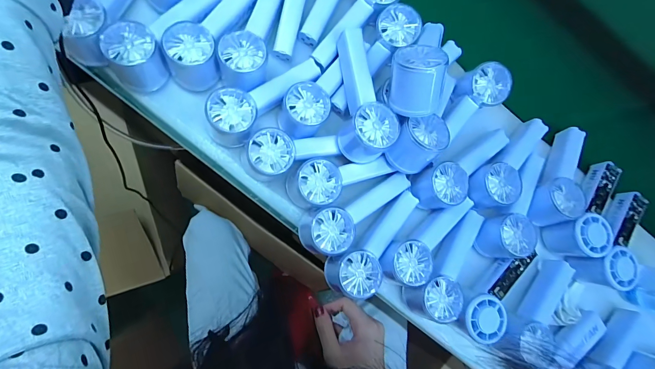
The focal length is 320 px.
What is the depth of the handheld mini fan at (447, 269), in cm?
41.8
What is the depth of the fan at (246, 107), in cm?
39.5
